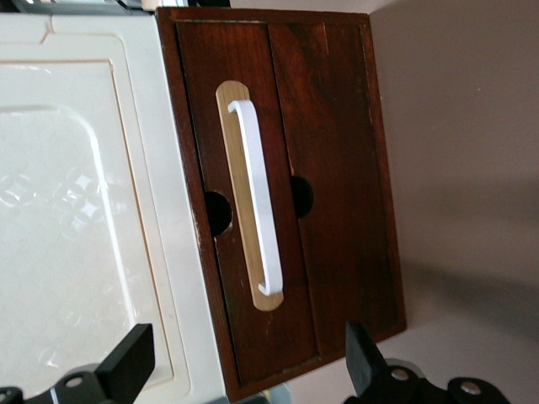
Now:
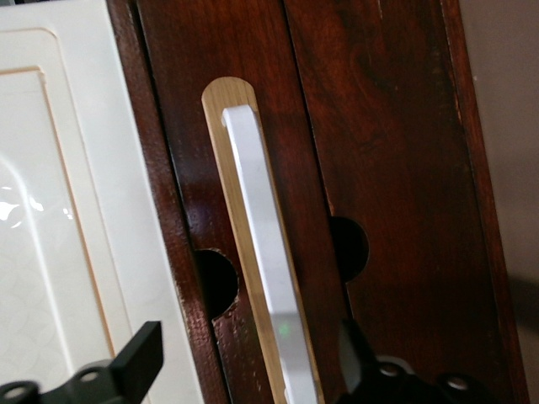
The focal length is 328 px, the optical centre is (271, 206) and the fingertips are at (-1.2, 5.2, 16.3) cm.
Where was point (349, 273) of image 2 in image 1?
[301, 213]
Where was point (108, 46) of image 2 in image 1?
[156, 52]
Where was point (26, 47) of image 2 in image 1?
[102, 46]
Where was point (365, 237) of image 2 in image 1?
[312, 191]
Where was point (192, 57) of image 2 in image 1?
[210, 65]
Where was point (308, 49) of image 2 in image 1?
[283, 68]
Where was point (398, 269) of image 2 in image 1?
[331, 213]
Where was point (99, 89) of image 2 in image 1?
[149, 79]
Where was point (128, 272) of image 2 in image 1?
[161, 202]
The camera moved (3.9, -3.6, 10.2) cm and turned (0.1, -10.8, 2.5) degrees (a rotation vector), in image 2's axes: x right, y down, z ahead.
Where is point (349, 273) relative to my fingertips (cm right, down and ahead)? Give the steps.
In image 1: (301, 213)
Lens distortion: small
Corrected for the turn = (301, 213) rotated by (-0.1, 10.8, -2.5) degrees = (366, 211)
Parallax in y = 211 - 273 = -62 px
Pixels from centre = 211 - 206 = 5 px
Depth = (focal length * move down - pixels from centre * move ahead) / parallax = (328 * (-3.6) - 5 * 10.2) / (-62) = (-1180.8 - 51) / (-62) = -1231.8 / (-62) = 19.9 cm
Right of the camera = (x - centre x) * depth / focal length = (349 - 271) * 19.9 / 328 = 4.7 cm
Down from the camera = (y - centre y) * depth / focal length = (273 - 206) * 19.9 / 328 = 4.1 cm
From the fingertips = (right, down, depth) - fingertips = (4.7, 4.1, 19.9) - (-1.2, 5.2, 16.3) = (5.9, -1.1, 3.6) cm
If I closed now, would that point be between the fingertips? no
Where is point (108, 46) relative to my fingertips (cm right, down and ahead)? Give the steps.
In image 1: (156, 52)
Lens distortion: small
Corrected for the turn = (156, 52) rotated by (-0.1, 10.8, -2.5) degrees = (216, 64)
Parallax in x = 216 - 108 = 108 px
Pixels from centre = 216 - 271 = -55 px
Depth = (focal length * move right - pixels from centre * move ahead) / parallax = (328 * 3.9 - (-55) * 10.2) / 108 = (1279.2 - (-561)) / 108 = 1840.2 / 108 = 17.0 cm
Right of the camera: about -8.6 cm
Down from the camera: about -8.4 cm
From the fingertips = (right, down, depth) - fingertips = (-8.6, -8.4, 17.0) - (-1.2, 5.2, 16.3) = (-7.4, -13.6, 0.7) cm
If I closed now, would that point be between the fingertips? no
